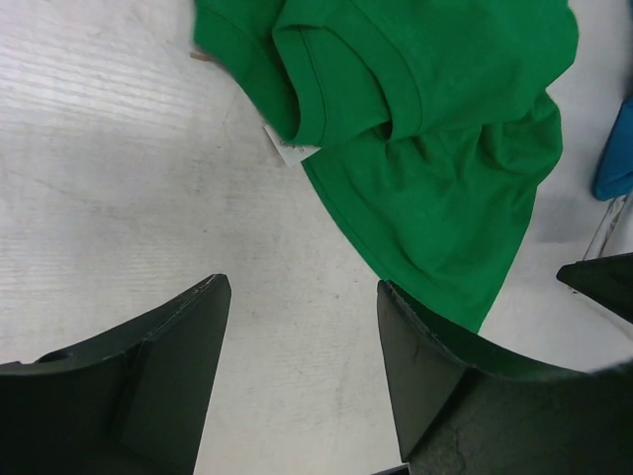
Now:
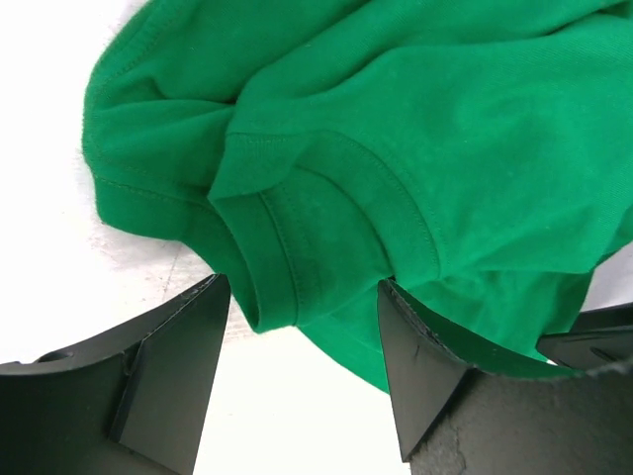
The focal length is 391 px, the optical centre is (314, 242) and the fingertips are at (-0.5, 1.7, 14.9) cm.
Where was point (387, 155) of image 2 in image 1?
[385, 30]
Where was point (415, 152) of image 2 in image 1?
[404, 27]
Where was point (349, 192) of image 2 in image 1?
[361, 54]
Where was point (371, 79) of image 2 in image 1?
out of view
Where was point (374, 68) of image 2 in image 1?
out of view
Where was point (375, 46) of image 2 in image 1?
out of view
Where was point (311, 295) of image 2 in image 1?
[333, 125]
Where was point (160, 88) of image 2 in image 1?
out of view
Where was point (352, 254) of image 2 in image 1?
[362, 98]
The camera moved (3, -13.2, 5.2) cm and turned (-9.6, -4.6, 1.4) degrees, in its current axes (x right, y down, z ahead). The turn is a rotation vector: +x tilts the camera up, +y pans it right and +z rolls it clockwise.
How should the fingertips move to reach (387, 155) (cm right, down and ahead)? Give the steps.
In image 1: (385, 30)
Lens distortion: small
Without the rotation = (385, 30) rotated by (9.6, 4.6, -1.4) degrees = (422, -72)
Parallax in y = -72 - 155 = -227 px
Pixels from centre = -72 - 242 = -314 px
Depth = (focal length * move down - pixels from centre * move ahead) / parallax = (391 * (-13.2) - (-314) * 5.2) / (-227) = (-5161.2 - (-1632.8)) / (-227) = -3528.4 / (-227) = 15.5 cm
Right of the camera = (x - centre x) * depth / focal length = (387 - 314) * 15.5 / 391 = 2.9 cm
Down from the camera = (y - centre y) * depth / focal length = (155 - 242) * 15.5 / 391 = -3.4 cm
Offset = (right, down, depth) - fingertips = (2.9, -3.4, 15.5) - (-0.5, 1.7, 14.9) = (3.4, -5.1, 0.6) cm
Between the fingers? no
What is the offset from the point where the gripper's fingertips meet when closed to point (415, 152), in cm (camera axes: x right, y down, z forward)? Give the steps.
In image 1: (404, 27)
Lens distortion: small
Without the rotation = (404, 27) rotated by (9.6, 4.6, -1.4) degrees = (444, -78)
Parallax in y = -78 - 152 = -230 px
Pixels from centre = -78 - 242 = -320 px
Depth = (focal length * move down - pixels from centre * move ahead) / parallax = (391 * (-13.2) - (-320) * 5.2) / (-230) = (-5161.2 - (-1664)) / (-230) = -3497.2 / (-230) = 15.2 cm
Right of the camera = (x - centre x) * depth / focal length = (415 - 314) * 15.2 / 391 = 3.9 cm
Down from the camera = (y - centre y) * depth / focal length = (152 - 242) * 15.2 / 391 = -3.5 cm
Offset = (right, down, depth) - fingertips = (3.9, -3.5, 15.2) - (-0.5, 1.7, 14.9) = (4.4, -5.2, 0.3) cm
Between the fingers? no
